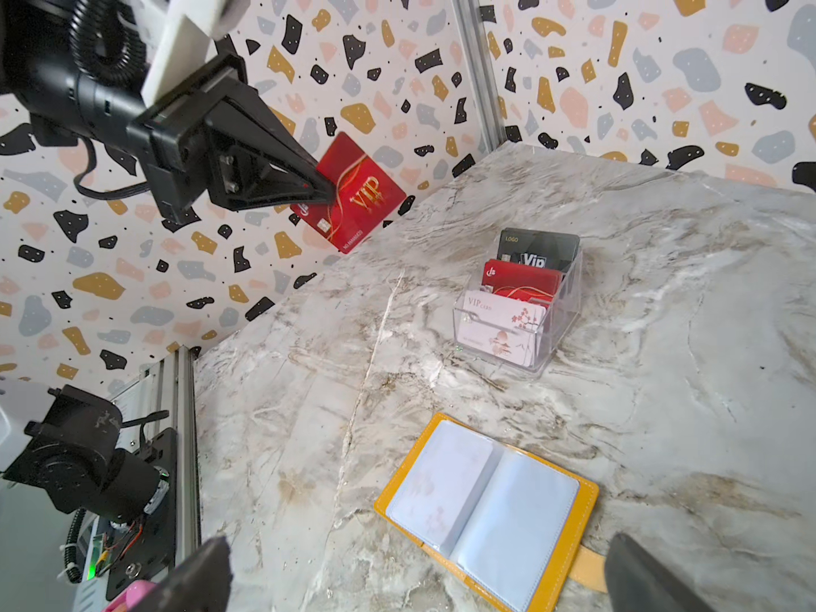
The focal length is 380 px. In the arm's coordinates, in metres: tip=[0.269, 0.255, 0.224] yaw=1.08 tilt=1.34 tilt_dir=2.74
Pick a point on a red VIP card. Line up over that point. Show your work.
Red VIP card: pixel (367, 192)
Going straight down, the gripper lands: below the image
Offset right in the image ≈ -0.031 m
Offset up in the image ≈ 0.220 m
Image right, in the arm's axes = (cos(yaw), sin(yaw)) = (cos(1.08), sin(1.08)) = (0.471, 0.882)
Image up, in the arm's axes = (-sin(yaw), cos(yaw)) = (-0.882, 0.471)
Move = offset right × image right + offset up × image up = -0.031 × (0.471, 0.882) + 0.220 × (-0.882, 0.471) = (-0.209, 0.076) m
Target = tip + move = (0.269, 0.255) + (-0.209, 0.076) = (0.060, 0.331) m
Distance to move = √((-0.209)² + 0.076²) = 0.222 m
Lined up before moving (within 0.02 m)? 0.222 ≥ 0.02, so no
